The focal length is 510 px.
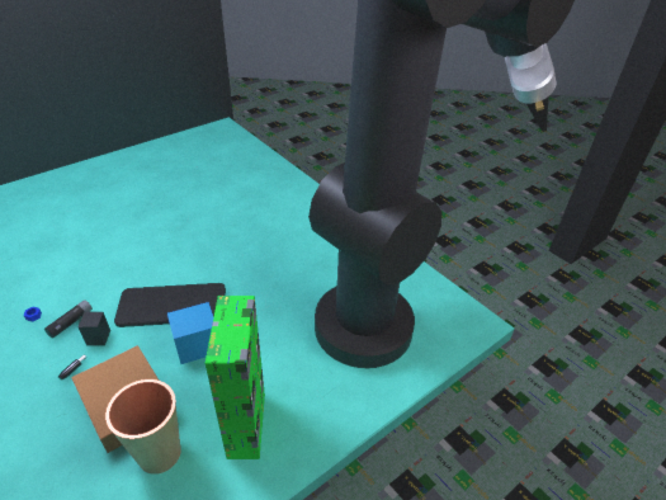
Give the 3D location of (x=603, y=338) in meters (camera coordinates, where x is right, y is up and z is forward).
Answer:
(0.942, -0.308, 1.767)

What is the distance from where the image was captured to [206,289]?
775 mm

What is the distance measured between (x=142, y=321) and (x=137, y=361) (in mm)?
92

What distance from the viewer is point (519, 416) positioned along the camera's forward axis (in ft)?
4.998

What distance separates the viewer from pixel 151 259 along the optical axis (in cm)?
83.6

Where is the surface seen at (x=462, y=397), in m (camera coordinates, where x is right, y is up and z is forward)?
(0.401, -0.458, 1.568)

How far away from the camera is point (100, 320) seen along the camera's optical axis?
686 mm

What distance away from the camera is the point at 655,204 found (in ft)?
7.871

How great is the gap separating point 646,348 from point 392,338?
57.87 inches

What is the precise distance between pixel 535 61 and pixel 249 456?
24.09 inches

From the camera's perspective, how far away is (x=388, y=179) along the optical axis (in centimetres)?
52.3

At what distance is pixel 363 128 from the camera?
1.635 ft

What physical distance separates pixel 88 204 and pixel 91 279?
21.2 cm

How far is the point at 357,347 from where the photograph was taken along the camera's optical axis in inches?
26.22

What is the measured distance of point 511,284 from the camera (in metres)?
1.958

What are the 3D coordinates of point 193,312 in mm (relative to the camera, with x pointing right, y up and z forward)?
(-186, -84, 678)

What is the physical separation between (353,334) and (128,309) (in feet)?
1.088

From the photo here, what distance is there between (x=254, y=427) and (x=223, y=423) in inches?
1.27
